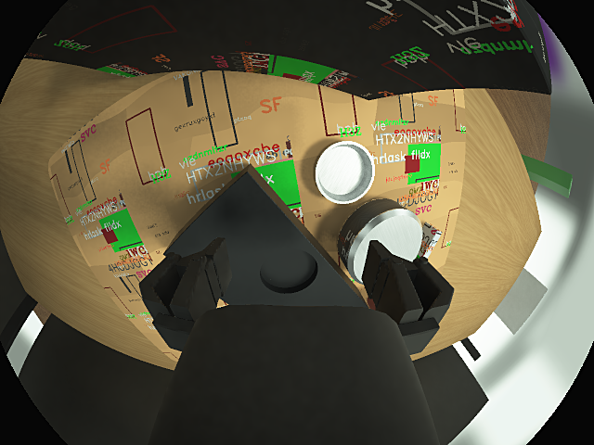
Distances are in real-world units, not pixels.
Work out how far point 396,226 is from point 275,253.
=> 10.4 cm
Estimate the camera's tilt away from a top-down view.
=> 28 degrees
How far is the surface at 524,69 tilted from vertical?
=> 0 degrees
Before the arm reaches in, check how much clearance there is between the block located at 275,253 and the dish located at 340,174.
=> 2.9 cm
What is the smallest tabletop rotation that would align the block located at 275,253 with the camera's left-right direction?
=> 53 degrees
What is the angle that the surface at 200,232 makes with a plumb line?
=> 90 degrees
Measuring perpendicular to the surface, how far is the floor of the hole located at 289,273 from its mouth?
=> 0.8 cm
